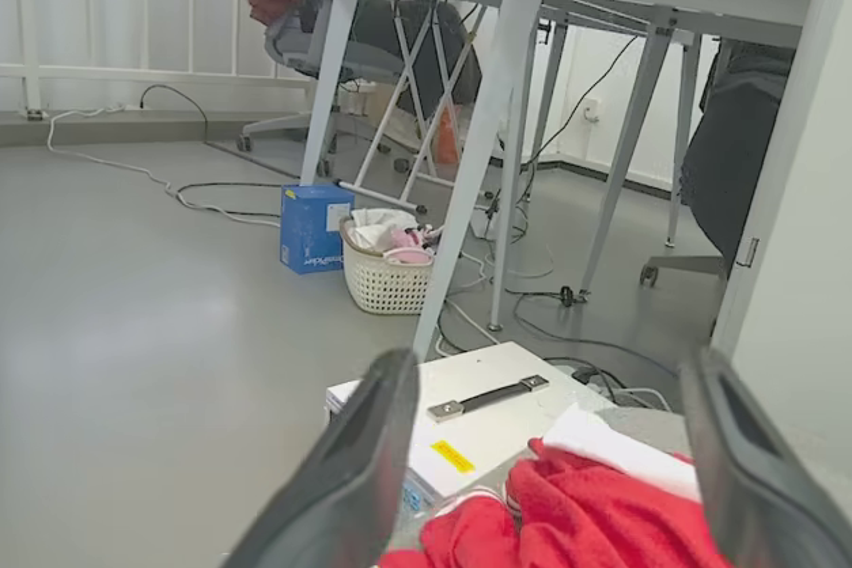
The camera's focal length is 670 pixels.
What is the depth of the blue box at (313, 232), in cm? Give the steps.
Actual span ≈ 20.9 cm
Edge pixels: (310, 272), (318, 185)
Span in the image = sqrt((318 - 310)^2 + (272 - 185)^2) = 87 px
Depth = focal length * actual span / span in the image = 670 * 20.9 / 87 = 161.0 cm
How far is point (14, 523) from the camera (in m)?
0.797
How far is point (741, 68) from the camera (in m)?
1.516
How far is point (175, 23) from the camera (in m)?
2.493
